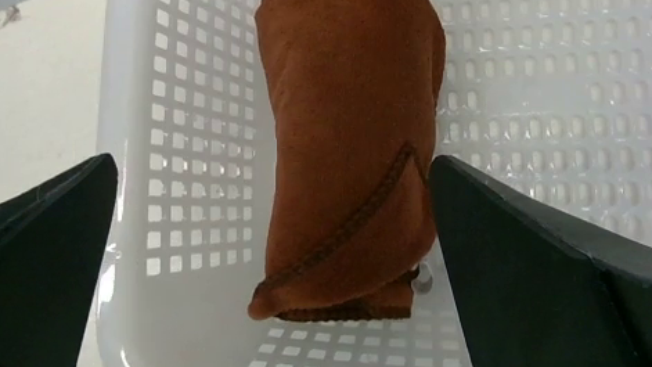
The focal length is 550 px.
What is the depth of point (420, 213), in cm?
21.4
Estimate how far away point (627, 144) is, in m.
0.253
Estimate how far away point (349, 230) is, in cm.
20.4
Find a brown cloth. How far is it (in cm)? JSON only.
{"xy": [353, 33], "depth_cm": 22.0}
